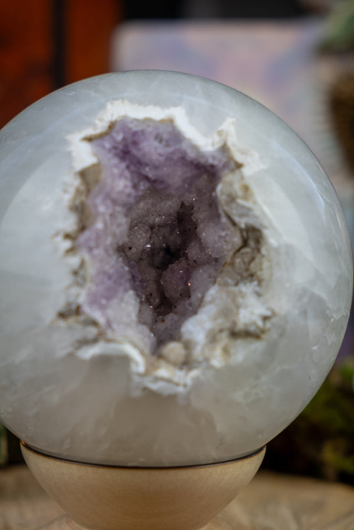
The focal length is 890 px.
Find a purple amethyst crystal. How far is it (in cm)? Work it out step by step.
Position in the image: (155, 224)
Edge pixels: (157, 121), (157, 344)
Size in pixels = 344 − 121 = 223 px
Actual size ≈ 5.0 cm
Distance = focal length × actual size / size in pixels = 890 × 5.0 / 223 = 20.0 cm
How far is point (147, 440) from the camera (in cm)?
19.7
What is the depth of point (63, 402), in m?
0.198
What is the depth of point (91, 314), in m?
0.193
